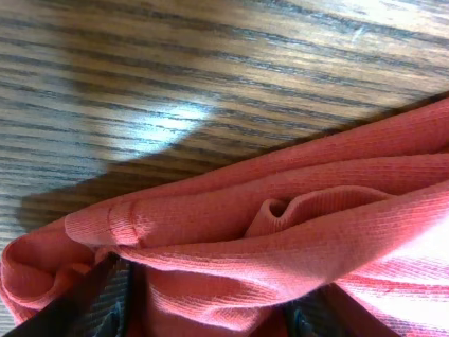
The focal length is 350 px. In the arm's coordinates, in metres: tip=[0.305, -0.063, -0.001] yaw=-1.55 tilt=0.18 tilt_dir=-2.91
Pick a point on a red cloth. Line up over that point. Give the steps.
Red cloth: at (393, 209)
Going straight down, the gripper lands at: (206, 268)
Offset right in the image ≈ 0.034 m
Offset up in the image ≈ 0.038 m
Image right, in the arm's axes = (cos(yaw), sin(yaw)) = (cos(-1.55), sin(-1.55)) = (0.021, -1.000)
Image up, in the arm's axes = (-sin(yaw), cos(yaw)) = (1.000, 0.021)
Move = offset right × image right + offset up × image up = 0.034 × (0.021, -1.000) + 0.038 × (1.000, 0.021) = (0.039, -0.033) m
Target = tip + move = (0.305, -0.063) + (0.039, -0.033) = (0.344, -0.096) m
Distance to move = √(0.039² + (-0.033)²) = 0.051 m
Lined up before the move (within 0.02 m)? 0.051 ≥ 0.02, so no
